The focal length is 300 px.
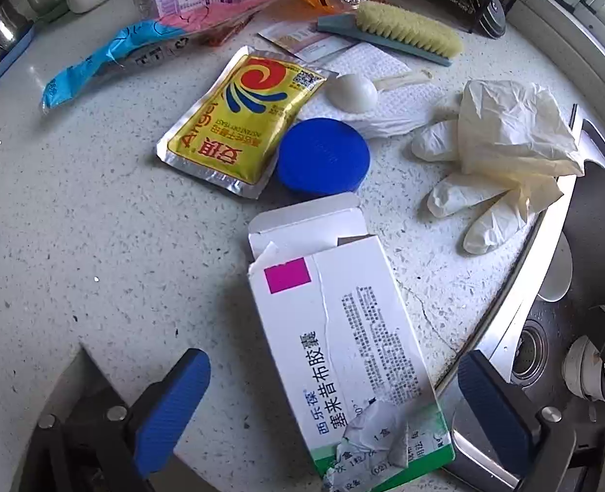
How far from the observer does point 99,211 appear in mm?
140

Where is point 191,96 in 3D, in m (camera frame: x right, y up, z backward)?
(-0.073, 0.096, -0.162)

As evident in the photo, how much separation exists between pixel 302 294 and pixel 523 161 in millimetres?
138

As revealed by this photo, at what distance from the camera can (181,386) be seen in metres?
0.085

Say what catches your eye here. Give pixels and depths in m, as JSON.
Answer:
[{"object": "worktop", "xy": [87, 238], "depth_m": 0.135}, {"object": "torn white carton", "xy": [351, 354], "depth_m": 0.104}]

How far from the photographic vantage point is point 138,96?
162 millimetres

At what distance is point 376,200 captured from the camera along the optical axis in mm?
150

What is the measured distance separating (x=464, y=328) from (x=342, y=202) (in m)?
0.093

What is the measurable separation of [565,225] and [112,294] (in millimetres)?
513

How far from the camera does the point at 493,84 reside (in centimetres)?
14.1

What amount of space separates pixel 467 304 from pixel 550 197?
89 millimetres

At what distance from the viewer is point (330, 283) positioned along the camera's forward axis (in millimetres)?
113

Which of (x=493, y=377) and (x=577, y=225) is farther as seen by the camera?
(x=577, y=225)

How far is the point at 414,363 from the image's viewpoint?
10.2 centimetres

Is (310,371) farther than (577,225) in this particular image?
No

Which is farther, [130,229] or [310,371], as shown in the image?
[130,229]

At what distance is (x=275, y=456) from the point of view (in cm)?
11.4

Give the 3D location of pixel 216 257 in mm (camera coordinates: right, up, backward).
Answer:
(-42, -5, -137)
